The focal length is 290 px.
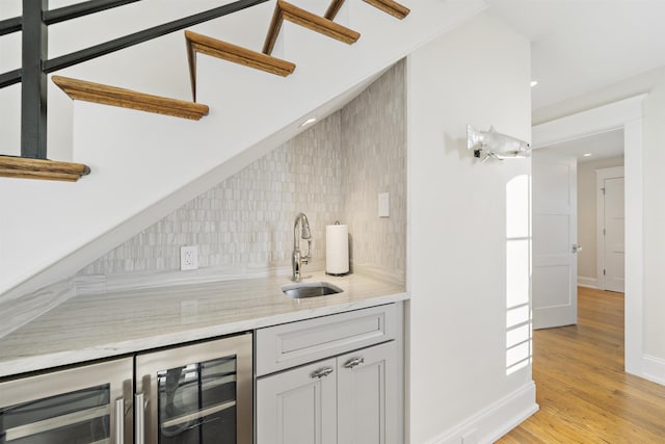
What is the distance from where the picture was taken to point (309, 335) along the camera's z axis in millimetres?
1174

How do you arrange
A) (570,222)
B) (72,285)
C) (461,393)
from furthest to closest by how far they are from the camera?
(570,222)
(461,393)
(72,285)

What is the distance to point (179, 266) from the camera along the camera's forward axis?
1582 mm

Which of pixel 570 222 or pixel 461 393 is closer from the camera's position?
pixel 461 393

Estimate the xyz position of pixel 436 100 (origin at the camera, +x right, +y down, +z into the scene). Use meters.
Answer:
(0.55, -0.64, 1.55)

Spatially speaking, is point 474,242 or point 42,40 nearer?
point 42,40

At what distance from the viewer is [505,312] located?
6.09ft

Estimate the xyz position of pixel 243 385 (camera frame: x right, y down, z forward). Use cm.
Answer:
(-32, 58, 104)

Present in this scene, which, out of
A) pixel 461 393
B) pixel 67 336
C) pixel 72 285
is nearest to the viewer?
pixel 67 336

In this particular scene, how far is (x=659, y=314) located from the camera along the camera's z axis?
2.31 meters

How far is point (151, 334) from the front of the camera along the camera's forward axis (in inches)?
35.6

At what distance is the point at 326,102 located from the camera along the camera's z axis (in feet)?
3.67

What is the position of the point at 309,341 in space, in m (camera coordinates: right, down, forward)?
(-0.09, 0.48, 1.17)

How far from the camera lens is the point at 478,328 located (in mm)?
1718

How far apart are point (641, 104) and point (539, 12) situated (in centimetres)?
149

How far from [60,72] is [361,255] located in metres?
1.73

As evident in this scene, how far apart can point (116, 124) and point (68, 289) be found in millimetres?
949

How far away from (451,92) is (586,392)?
2.36m

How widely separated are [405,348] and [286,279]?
0.77m

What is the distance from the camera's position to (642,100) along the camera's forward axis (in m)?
2.41

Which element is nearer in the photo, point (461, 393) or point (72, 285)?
point (72, 285)

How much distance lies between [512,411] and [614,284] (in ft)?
16.0

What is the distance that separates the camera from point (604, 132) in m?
2.67
